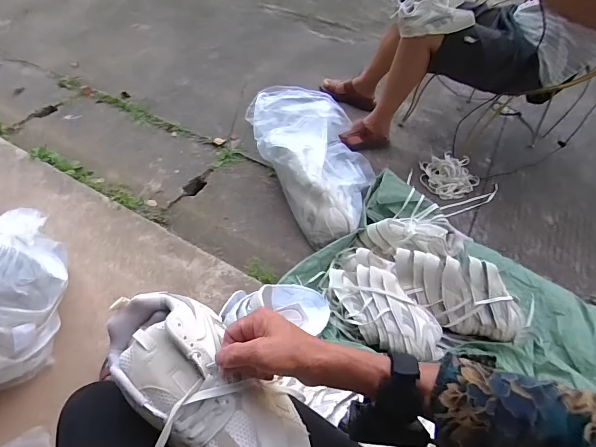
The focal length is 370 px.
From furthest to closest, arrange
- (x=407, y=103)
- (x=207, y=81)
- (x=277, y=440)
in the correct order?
(x=207, y=81)
(x=407, y=103)
(x=277, y=440)

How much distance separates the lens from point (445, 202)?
110.8cm

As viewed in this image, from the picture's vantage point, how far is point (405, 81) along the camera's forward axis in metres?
1.138

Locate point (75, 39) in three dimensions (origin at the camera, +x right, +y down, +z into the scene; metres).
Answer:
(-1.068, -0.883, 1.678)

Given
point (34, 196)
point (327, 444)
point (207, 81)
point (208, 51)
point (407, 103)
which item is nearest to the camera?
point (327, 444)

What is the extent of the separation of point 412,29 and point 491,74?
24.9 centimetres

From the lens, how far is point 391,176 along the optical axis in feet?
3.462

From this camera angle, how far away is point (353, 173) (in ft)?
3.533

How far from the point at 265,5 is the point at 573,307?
1922 mm

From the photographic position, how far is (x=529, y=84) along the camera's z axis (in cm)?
100.6

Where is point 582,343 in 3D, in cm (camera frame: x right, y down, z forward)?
(55.2, 23.5, 77.7)

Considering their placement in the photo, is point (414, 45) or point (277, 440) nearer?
point (277, 440)

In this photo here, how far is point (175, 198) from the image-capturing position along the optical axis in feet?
3.731

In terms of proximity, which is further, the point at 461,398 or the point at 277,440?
the point at 277,440

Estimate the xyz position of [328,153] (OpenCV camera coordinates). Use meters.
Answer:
(0.090, -0.217, 1.161)

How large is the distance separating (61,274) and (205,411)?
0.620m

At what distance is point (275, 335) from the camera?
339 mm

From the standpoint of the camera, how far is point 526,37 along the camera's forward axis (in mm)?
987

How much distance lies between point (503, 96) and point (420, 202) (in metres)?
0.364

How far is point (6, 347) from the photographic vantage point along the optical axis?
2.107 ft

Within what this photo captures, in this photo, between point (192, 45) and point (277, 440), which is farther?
point (192, 45)

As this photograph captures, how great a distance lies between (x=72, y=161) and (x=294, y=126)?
752 mm

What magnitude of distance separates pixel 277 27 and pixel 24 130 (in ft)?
4.100
